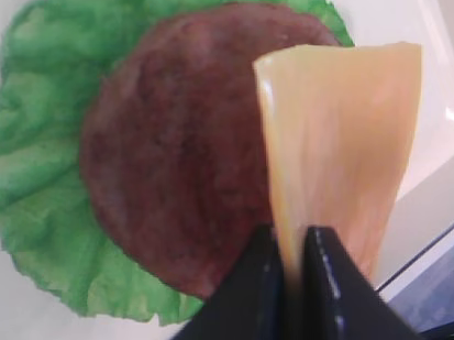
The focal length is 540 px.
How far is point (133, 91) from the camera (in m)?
0.133
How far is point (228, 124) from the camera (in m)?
0.147
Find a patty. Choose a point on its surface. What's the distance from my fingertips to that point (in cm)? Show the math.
Where the fingertips would meet: at (295, 248), depth ≈ 12.1 cm
Patty: at (174, 171), depth ≈ 14.4 cm
Ahead = object depth − fingertip depth = 14.4 − 12.1 = 2.3 cm
Right of the fingertips ≈ -3.2 cm
Down from the fingertips ≈ -1.5 cm
Straight-line distance = √(ahead² + right² + down²) = √(2.3² + (-3.2)² + (-1.5)²) = 4.2 cm
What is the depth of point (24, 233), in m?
0.150
